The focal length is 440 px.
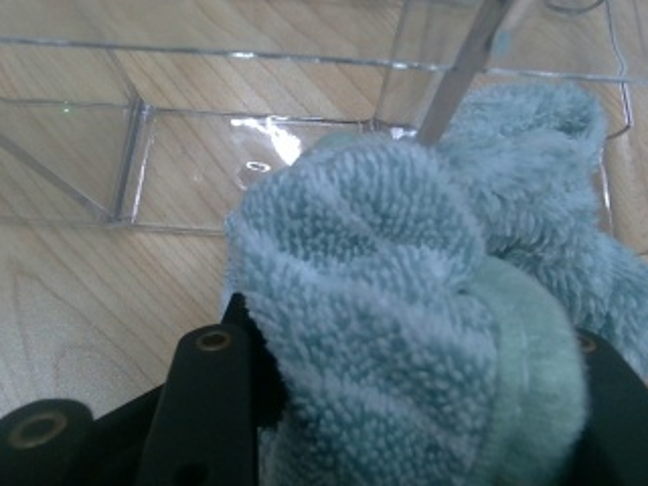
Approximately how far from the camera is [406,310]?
0.225 ft

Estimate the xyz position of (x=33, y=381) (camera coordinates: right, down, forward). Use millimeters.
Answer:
(-80, 38, 121)

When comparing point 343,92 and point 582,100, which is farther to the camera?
point 343,92

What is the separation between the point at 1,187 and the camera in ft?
0.454

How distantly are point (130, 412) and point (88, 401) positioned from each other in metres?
0.066

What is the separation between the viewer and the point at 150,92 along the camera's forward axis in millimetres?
150

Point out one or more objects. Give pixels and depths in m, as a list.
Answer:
- fluffy blue-green cloth (426,282): 0.072 m

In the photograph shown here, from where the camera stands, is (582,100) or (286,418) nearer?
(286,418)

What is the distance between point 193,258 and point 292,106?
0.200ft

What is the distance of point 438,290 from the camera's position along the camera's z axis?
2.82 inches

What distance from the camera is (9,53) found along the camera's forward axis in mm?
154

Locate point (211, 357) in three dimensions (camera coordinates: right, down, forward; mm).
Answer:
(-18, 18, 70)

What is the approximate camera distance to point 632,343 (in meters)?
0.088

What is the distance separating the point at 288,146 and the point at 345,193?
0.243 feet

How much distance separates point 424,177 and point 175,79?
111 mm

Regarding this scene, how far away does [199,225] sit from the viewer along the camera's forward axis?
0.136 m

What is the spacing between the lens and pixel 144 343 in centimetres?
12.5

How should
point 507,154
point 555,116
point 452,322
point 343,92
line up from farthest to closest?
point 343,92 > point 555,116 > point 507,154 > point 452,322
